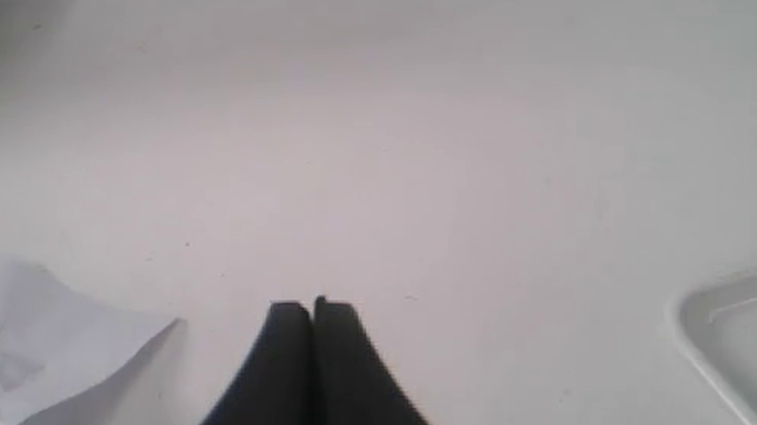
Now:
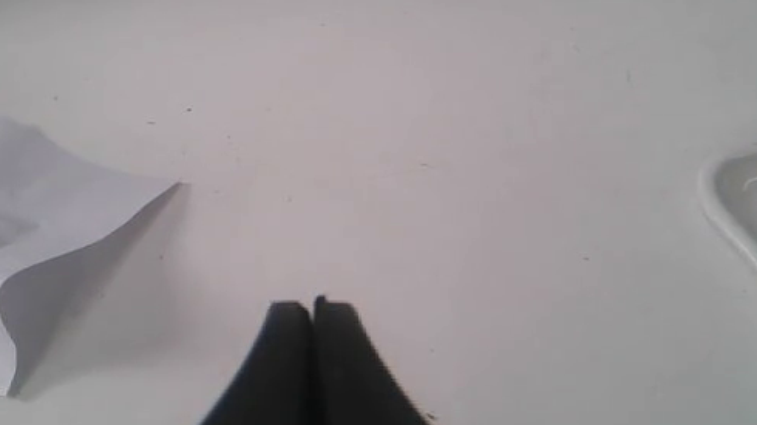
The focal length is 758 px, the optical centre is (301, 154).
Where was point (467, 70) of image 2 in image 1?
[446, 202]
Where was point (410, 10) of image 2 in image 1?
[391, 143]
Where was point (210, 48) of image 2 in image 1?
[206, 183]
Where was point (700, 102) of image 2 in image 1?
[662, 232]
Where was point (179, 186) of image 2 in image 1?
[178, 322]
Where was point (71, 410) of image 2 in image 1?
out of view
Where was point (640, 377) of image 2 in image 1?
out of view
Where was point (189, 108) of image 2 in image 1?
[186, 244]
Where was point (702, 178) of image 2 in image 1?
[666, 309]
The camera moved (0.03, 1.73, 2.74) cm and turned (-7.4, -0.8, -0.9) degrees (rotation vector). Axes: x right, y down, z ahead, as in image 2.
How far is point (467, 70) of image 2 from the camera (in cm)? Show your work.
Match in image 1: (446, 202)
Lens distortion: small
With the camera's turn undone = (446, 202) rotated by (7.4, 0.8, 0.9) degrees = (457, 106)
Parallax in y = 106 - 70 = 36 px
Pixels from centre = 106 - 154 = -48 px
Depth = (focal length × move down - pixels from centre × move ahead) / parallax = (758 × 1.73 - (-48) × 2.74) / 36 = (1311.34 - (-131.52)) / 36 = 1442.86 / 36 = 40.1 cm
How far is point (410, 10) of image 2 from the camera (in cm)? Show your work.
Match in image 1: (391, 143)
Lens distortion: small
With the camera's turn undone = (391, 143) rotated by (7.4, 0.8, 0.9) degrees = (404, 46)
Parallax in y = 46 - 10 = 36 px
Pixels from centre = 46 - 154 = -108 px
Depth = (focal length × move down - pixels from centre × move ahead) / parallax = (758 × 1.73 - (-108) × 2.74) / 36 = (1311.34 - (-295.92)) / 36 = 1607.26 / 36 = 44.6 cm
